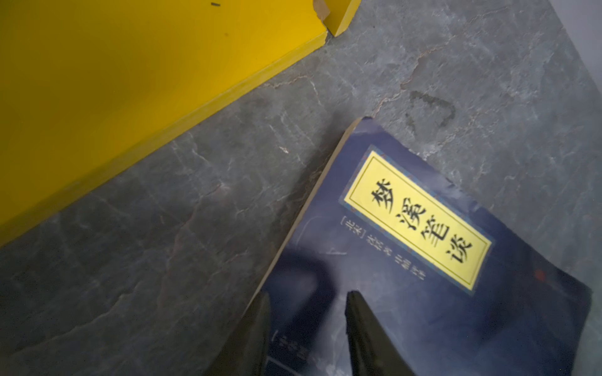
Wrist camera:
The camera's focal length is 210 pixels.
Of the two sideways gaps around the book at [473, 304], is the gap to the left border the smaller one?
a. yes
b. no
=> b. no
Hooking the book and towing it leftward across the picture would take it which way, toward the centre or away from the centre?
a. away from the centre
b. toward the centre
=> b. toward the centre
